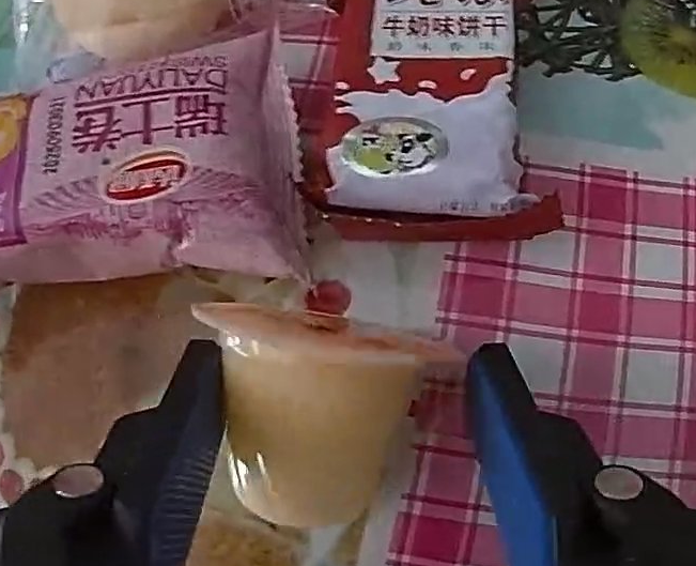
Where in the image do you see a purple cake packet, and how far from the camera (in centimetres)?
=> (x=117, y=180), 12.9 cm
Which one's nearer, the spot at (x=245, y=93) or the spot at (x=530, y=477)?
=> spot at (x=530, y=477)
Is it more than 20 cm from the camera to the spot at (x=546, y=106)? Return a boolean.
=> False
Where in the image do you see the red milk biscuit packet, and how far from the camera (in centimetres)?
=> (x=424, y=83), 13.2 cm
